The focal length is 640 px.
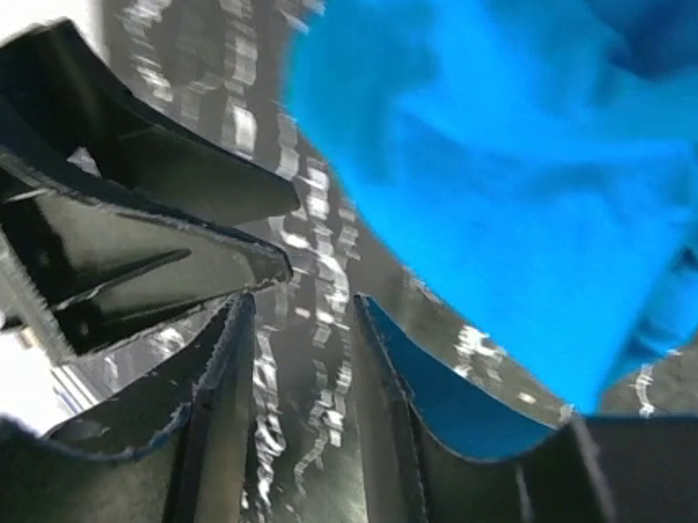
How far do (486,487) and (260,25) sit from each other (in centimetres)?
34.2

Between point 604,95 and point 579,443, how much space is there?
0.498 ft

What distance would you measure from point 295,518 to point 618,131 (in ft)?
1.34

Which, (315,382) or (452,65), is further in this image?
(315,382)

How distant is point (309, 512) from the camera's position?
472 mm

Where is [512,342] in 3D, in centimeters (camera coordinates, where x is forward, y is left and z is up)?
(24.7, -6.1, -3.0)

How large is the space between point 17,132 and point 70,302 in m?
0.06

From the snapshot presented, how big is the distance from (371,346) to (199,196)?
0.17 metres

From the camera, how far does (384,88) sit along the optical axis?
0.837ft

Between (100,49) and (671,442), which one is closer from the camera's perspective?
(671,442)

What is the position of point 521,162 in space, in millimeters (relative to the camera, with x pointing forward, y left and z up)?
(216, -57, 33)

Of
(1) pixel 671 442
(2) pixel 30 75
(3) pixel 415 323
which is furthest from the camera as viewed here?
(3) pixel 415 323

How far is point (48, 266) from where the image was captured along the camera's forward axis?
0.20 meters

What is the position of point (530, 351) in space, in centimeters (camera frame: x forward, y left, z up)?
(24.3, -6.7, -3.3)

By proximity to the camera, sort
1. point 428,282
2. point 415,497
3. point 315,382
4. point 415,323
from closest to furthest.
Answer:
point 415,497 → point 428,282 → point 415,323 → point 315,382

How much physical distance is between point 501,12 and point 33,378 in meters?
0.86

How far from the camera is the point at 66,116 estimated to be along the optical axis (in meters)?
0.24

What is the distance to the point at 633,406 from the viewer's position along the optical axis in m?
0.27

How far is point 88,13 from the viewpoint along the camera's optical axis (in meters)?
0.49

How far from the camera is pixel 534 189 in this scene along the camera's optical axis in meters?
0.22

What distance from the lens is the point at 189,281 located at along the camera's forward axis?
0.705ft

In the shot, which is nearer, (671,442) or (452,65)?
(671,442)

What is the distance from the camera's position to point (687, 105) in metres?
0.17
